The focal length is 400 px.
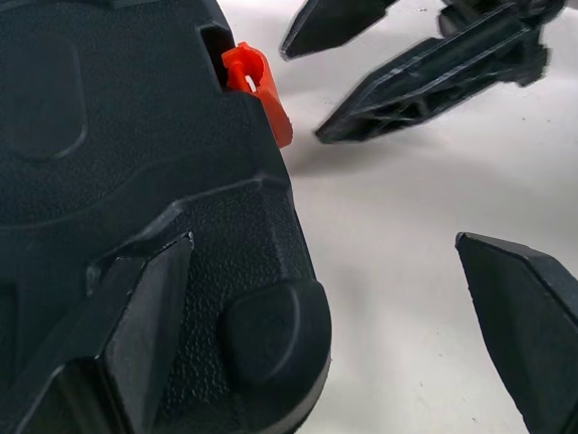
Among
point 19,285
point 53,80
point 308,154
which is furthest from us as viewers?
point 308,154

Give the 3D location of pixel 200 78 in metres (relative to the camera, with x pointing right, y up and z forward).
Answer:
(-0.030, 0.046, 0.133)

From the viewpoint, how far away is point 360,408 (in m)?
0.138

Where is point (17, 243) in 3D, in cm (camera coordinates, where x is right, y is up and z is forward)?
(-7.0, -0.7, 10.1)

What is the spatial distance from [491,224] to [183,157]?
0.460 ft

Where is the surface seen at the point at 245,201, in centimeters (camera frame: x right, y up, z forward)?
(-1.2, 0.4, 10.9)

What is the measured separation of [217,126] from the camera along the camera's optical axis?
0.123 m

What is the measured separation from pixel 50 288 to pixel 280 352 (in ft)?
0.189

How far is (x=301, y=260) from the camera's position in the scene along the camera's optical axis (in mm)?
104

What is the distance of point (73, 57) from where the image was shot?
13.5 centimetres

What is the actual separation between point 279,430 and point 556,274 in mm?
67

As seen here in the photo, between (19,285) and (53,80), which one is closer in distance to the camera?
(19,285)

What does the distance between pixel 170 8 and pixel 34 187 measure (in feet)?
0.281

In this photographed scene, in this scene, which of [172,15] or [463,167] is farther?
[463,167]

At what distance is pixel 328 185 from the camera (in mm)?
186

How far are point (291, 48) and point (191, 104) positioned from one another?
0.080m

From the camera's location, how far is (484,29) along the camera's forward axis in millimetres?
128

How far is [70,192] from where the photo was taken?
0.110 metres

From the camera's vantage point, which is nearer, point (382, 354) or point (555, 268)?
point (555, 268)

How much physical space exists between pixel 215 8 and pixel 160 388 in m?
0.140

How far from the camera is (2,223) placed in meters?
0.104

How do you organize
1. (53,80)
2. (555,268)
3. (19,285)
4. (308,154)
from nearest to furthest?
(555,268) → (19,285) → (53,80) → (308,154)

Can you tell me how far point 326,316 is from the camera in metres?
0.096
